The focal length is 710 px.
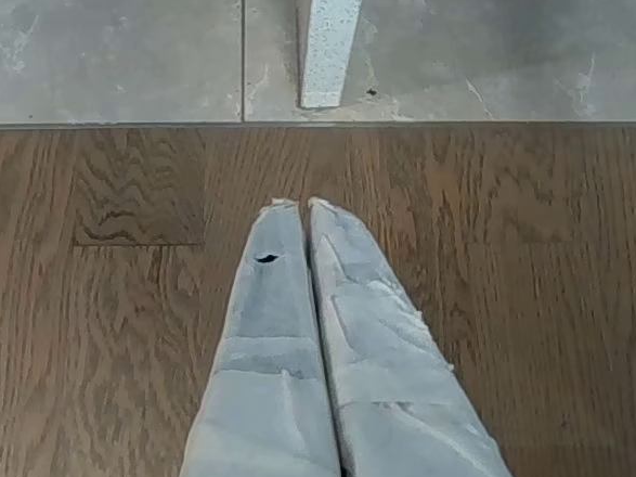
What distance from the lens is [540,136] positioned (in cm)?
77.7

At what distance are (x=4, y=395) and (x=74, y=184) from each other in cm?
22.2

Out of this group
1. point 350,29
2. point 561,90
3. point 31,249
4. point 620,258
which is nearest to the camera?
point 350,29

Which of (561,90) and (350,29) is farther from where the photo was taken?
(561,90)

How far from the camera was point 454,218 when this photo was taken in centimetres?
73.8

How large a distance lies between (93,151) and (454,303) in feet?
1.31

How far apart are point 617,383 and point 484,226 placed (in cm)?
19.2

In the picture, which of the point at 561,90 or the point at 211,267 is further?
the point at 561,90

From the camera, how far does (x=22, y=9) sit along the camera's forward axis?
77.7 cm

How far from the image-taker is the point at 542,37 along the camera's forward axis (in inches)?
32.19

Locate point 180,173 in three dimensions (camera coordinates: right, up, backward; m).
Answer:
(-0.144, 0.066, -0.727)

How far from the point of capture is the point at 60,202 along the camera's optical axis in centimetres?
70.4

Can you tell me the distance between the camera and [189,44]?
0.78 meters

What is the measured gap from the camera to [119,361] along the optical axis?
2.153ft

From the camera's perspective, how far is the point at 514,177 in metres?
0.76

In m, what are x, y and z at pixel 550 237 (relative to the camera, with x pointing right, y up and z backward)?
(0.231, -0.001, -0.740)

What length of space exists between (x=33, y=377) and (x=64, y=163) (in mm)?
225

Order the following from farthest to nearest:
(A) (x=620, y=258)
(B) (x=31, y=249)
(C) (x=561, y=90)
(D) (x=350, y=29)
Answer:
1. (C) (x=561, y=90)
2. (A) (x=620, y=258)
3. (B) (x=31, y=249)
4. (D) (x=350, y=29)

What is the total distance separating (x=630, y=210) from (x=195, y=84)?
0.47 meters

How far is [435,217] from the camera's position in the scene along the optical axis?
0.74 m

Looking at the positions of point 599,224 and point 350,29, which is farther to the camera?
point 599,224

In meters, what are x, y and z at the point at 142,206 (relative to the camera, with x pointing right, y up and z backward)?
(-0.181, 0.032, -0.711)

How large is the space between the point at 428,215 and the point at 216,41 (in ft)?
0.99
